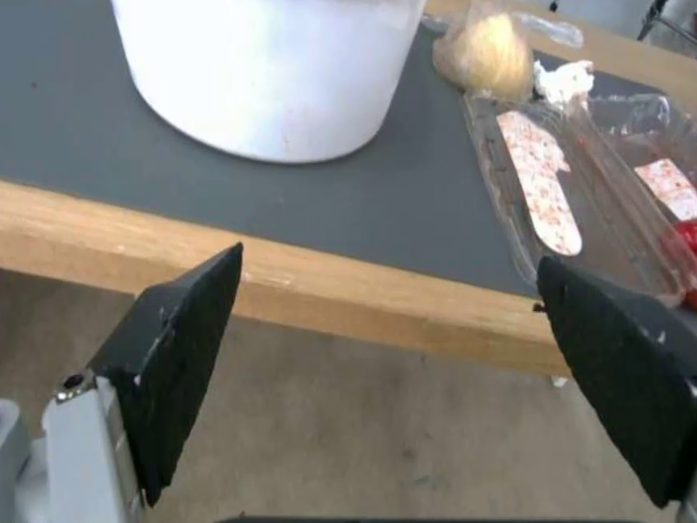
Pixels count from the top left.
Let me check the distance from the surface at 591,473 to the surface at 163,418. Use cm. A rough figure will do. Approx. 133 cm.
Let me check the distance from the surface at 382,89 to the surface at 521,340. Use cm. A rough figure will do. Approx. 14 cm.
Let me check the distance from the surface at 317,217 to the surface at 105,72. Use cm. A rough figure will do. Approx. 15 cm.
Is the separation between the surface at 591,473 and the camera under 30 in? No.
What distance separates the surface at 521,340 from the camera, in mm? Approx. 201 mm.
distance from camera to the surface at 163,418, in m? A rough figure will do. Approx. 0.08 m.
